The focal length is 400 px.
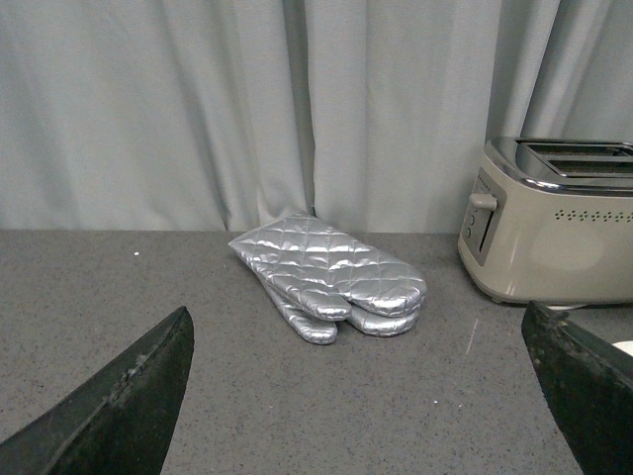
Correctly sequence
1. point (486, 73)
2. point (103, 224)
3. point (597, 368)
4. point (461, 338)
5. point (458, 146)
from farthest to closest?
point (103, 224) > point (458, 146) > point (486, 73) > point (461, 338) > point (597, 368)

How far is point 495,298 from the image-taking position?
52.5 cm

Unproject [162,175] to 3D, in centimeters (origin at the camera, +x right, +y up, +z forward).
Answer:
(-24.0, 10.6, 61.5)

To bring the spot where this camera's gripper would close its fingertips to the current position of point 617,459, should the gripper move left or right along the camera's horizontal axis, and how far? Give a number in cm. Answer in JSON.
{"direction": "right", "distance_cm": 4.5}

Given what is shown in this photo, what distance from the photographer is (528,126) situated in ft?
1.945

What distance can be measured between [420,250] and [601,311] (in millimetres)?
254

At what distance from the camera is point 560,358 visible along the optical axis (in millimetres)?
84

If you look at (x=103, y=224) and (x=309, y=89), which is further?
(x=103, y=224)

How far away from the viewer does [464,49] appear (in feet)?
1.692

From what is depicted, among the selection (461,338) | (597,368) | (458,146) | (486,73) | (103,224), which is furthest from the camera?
(103,224)

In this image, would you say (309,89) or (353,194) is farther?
(353,194)

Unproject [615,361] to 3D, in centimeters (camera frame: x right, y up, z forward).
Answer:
(5.7, -2.2, 7.4)

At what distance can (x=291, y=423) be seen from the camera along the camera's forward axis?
375mm

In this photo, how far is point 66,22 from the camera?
49.5cm

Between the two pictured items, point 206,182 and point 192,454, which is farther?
point 206,182

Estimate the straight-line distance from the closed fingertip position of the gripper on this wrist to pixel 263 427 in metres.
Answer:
0.316

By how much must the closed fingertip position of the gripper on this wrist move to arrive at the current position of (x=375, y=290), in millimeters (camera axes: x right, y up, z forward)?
(62, -39, 379)

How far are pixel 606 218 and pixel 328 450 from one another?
0.387 meters

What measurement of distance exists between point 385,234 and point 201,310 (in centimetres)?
33.3

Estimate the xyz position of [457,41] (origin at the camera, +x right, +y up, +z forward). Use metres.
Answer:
(0.184, 0.263, 0.510)

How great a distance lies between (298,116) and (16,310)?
45.1cm

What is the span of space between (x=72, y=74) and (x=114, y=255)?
25.8cm

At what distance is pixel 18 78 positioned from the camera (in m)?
0.533

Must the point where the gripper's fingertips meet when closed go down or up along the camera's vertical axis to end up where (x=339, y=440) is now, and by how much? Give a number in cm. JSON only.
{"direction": "down", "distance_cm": 16.4}

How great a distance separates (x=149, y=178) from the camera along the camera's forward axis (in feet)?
2.029

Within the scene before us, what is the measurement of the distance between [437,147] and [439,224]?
0.453 feet

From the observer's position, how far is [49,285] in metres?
0.536
